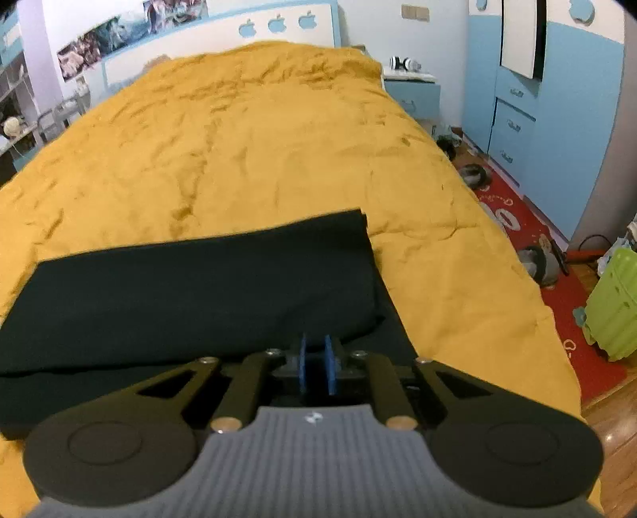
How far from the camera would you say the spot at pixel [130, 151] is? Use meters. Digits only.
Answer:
0.626
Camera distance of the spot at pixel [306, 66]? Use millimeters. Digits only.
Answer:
953
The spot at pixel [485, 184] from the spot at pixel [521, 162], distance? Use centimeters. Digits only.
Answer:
24.2
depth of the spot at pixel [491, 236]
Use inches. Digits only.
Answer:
11.1
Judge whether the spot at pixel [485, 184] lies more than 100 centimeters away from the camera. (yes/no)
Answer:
yes
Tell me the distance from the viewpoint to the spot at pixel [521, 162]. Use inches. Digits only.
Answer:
44.8
